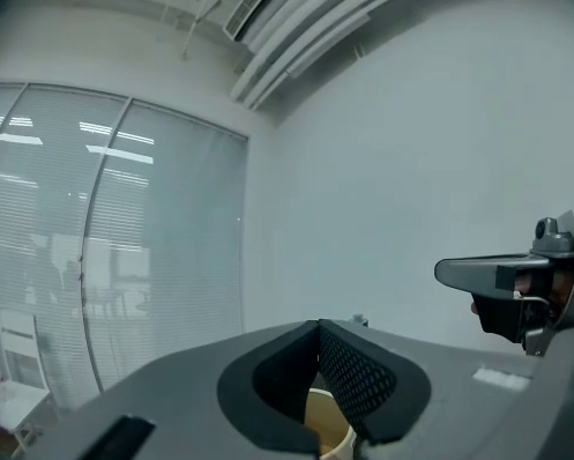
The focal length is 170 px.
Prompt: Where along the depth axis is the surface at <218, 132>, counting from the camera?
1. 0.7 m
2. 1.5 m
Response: 2

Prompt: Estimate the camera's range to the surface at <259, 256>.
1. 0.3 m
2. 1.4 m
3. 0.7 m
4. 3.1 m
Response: 2

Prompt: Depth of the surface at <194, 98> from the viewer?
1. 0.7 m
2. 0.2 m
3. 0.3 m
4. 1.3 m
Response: 4

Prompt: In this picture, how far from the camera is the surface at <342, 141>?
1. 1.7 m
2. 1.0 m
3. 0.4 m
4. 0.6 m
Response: 2

